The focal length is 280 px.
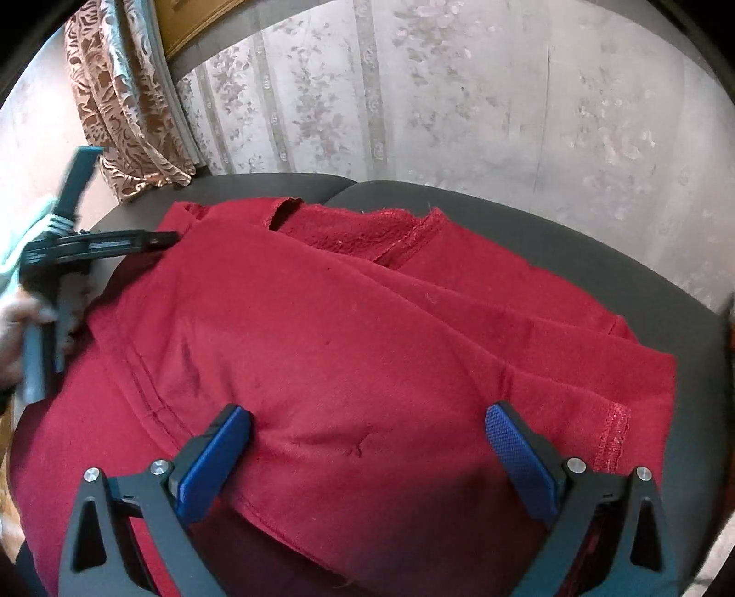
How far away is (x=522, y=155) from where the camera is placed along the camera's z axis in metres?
0.23

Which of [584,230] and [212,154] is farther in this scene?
[212,154]

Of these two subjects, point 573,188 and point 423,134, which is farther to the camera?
point 423,134

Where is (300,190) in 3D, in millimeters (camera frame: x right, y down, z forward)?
(-85, -161, 320)

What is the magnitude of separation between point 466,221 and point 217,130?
1.709ft

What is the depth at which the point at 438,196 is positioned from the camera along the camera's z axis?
26.9 cm

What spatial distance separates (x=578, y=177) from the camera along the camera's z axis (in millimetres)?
209

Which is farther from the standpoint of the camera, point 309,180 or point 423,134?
point 309,180

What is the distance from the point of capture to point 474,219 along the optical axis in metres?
0.24

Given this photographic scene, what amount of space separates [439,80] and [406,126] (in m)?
0.07

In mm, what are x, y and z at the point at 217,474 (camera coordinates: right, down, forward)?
(-55, 57, 81)

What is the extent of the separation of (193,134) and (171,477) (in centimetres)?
69.3

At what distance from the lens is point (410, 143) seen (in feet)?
0.96

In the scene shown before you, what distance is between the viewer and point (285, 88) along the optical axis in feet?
0.98

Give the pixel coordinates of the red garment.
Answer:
(350,348)

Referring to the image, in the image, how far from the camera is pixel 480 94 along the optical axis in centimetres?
20.6

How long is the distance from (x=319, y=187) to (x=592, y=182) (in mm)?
318

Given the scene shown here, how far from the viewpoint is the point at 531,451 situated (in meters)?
0.07
